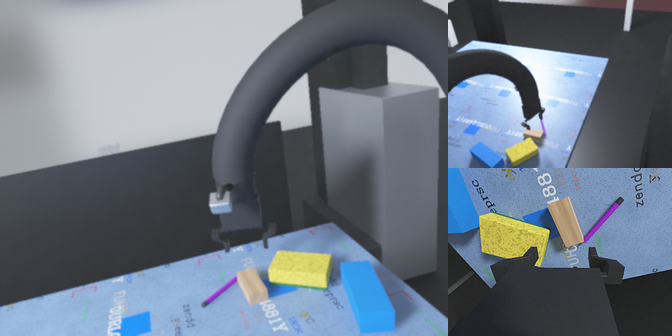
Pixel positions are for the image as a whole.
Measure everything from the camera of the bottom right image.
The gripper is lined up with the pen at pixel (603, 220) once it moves 2.5 in to the right and 1.1 in up.
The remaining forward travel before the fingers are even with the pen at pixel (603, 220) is 2.9 in.
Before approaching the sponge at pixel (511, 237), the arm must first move 3.8 in to the left and 0.1 in up.
